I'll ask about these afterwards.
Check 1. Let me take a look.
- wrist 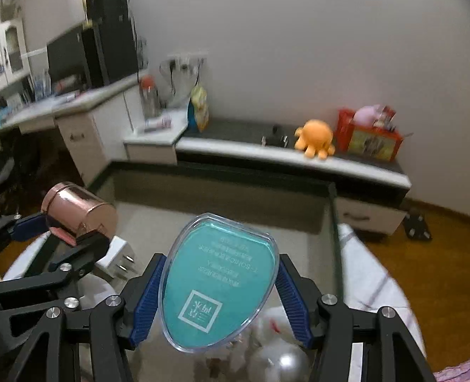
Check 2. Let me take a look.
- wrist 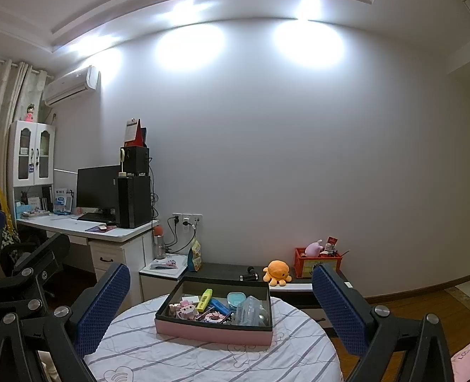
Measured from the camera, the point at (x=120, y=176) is 135.0 centimeters away.
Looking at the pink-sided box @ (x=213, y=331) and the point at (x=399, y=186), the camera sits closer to the pink-sided box @ (x=213, y=331).
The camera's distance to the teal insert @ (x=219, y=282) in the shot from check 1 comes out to 9.3 centimeters.
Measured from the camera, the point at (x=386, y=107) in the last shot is 144.9 centimeters away.
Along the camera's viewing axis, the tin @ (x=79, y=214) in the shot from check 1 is 11.8 centimeters out.
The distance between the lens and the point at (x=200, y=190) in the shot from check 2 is 164.8 centimeters.
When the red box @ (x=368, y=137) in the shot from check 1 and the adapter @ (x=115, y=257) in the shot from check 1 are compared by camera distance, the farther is the red box.
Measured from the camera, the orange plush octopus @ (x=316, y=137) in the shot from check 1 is 87.9 centimeters away.
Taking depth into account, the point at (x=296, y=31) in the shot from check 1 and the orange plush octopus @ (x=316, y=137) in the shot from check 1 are 55.5 centimeters apart.
